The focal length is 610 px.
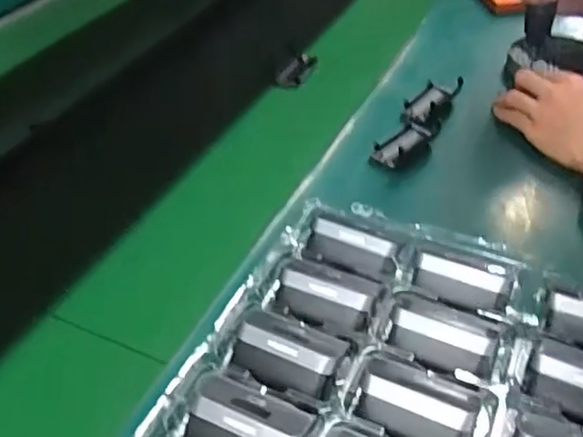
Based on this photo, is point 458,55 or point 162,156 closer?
point 458,55

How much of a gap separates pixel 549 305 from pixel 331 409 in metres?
0.173

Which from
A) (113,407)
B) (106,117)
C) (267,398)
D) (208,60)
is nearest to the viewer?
(267,398)

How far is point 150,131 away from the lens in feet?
3.240

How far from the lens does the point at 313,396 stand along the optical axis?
0.394 meters

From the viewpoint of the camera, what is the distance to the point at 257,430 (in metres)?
0.359

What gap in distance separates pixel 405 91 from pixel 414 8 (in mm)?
293

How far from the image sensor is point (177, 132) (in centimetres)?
102.1

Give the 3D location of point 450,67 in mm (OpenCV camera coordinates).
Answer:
(201, -191, 768)

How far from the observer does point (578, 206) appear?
59.0 cm

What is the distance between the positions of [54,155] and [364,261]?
0.564 m

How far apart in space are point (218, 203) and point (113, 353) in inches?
7.31

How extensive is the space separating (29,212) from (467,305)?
2.039ft

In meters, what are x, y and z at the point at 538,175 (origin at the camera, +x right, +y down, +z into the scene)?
(0.255, -0.045, 0.628)

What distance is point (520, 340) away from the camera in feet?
1.343

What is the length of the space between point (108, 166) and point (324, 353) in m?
0.642

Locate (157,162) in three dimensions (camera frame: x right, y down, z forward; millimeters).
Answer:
(-222, -92, 1006)

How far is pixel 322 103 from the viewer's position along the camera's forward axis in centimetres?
72.3

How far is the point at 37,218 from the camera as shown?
0.840 meters

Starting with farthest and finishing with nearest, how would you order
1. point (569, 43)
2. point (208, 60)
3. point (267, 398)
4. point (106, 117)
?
1. point (208, 60)
2. point (106, 117)
3. point (569, 43)
4. point (267, 398)

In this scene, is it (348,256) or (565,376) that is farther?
(348,256)

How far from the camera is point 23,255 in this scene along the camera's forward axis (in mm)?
820

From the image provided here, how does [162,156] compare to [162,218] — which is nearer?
[162,218]
